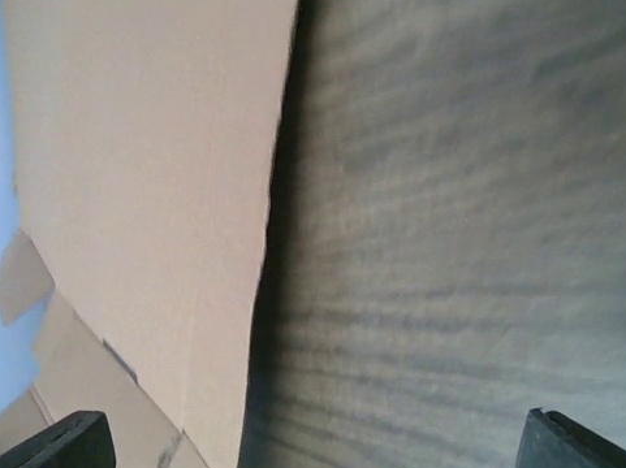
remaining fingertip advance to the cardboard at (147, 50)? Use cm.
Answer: Approximately 25.5 centimeters
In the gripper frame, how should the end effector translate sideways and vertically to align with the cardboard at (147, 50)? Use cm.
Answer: 10.2 centimeters to the left / 5.6 centimeters up
